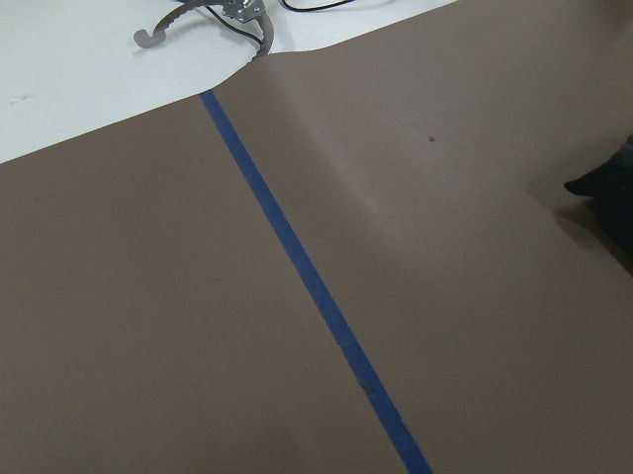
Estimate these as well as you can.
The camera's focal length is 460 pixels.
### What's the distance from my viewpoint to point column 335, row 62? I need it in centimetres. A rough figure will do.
The camera is 35 centimetres from point column 335, row 62.

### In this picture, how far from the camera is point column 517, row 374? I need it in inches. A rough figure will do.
I'd estimate 9 inches.

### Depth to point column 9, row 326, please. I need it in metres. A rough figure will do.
Point column 9, row 326 sits about 0.25 metres away.

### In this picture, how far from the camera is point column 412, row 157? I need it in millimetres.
It's 306 millimetres away.

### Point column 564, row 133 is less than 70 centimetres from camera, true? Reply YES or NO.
YES

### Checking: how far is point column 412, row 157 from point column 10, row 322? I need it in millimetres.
Estimated: 260 millimetres.

